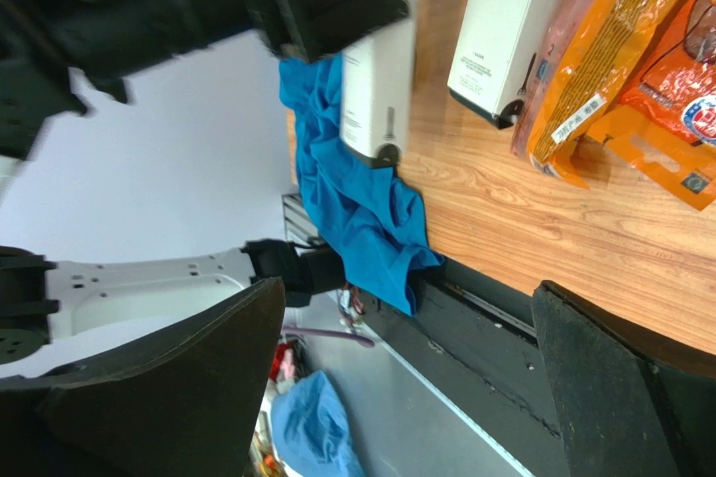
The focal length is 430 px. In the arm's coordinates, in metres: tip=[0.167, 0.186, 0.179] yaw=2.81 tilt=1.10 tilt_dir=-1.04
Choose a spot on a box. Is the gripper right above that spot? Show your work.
Box: at (505, 25)
Going straight down, the gripper lands at: (662, 221)
Gap right in the image ≈ -0.091 m
Gap up in the image ≈ 0.113 m
Image right, in the arm's axes = (cos(yaw), sin(yaw)) = (cos(2.81), sin(2.81)) = (-0.946, 0.326)
Image up, in the arm's axes = (-sin(yaw), cos(yaw)) = (-0.326, -0.946)
Move = gap right * image right + gap up * image up = -0.091 * (-0.946, 0.326) + 0.113 * (-0.326, -0.946) = (0.049, -0.137) m
Goal = tip + move = (0.167, 0.186) + (0.049, -0.137) = (0.216, 0.049) m
Distance to move = sqrt(0.049^2 + (-0.137)^2) = 0.145 m
Lined up (within 0.02 m)? 0.145 >= 0.02, so no
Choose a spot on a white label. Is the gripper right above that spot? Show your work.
White label: at (596, 101)
Going straight down, the gripper lands at: (662, 221)
Gap right in the image ≈ -0.028 m
Gap up in the image ≈ 0.064 m
Image right, in the arm's axes = (cos(yaw), sin(yaw)) = (cos(2.81), sin(2.81)) = (-0.946, 0.326)
Image up, in the arm's axes = (-sin(yaw), cos(yaw)) = (-0.326, -0.946)
Move = gap right * image right + gap up * image up = -0.028 * (-0.946, 0.326) + 0.064 * (-0.326, -0.946) = (0.006, -0.070) m
Goal = tip + move = (0.167, 0.186) + (0.006, -0.070) = (0.173, 0.116) m
Distance to move = sqrt(0.006^2 + (-0.070)^2) = 0.070 m
Lined up (within 0.02 m)? 0.070 >= 0.02, so no
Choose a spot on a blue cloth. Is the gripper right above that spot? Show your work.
Blue cloth: at (363, 207)
Going straight down, the gripper lands at: (662, 221)
Gap right in the image ≈ -0.349 m
Gap up in the image ≈ -0.047 m (measured in the arm's xy plane; from this camera angle, the point appears above the landing spot)
Image right, in the arm's axes = (cos(yaw), sin(yaw)) = (cos(2.81), sin(2.81)) = (-0.946, 0.326)
Image up, in the arm's axes = (-sin(yaw), cos(yaw)) = (-0.326, -0.946)
Move = gap right * image right + gap up * image up = -0.349 * (-0.946, 0.326) + (-0.047) * (-0.326, -0.946) = (0.345, -0.069) m
Goal = tip + move = (0.167, 0.186) + (0.345, -0.069) = (0.512, 0.117) m
Distance to move = sqrt(0.345^2 + (-0.069)^2) = 0.352 m
Lined up (within 0.02 m)? 0.352 >= 0.02, so no
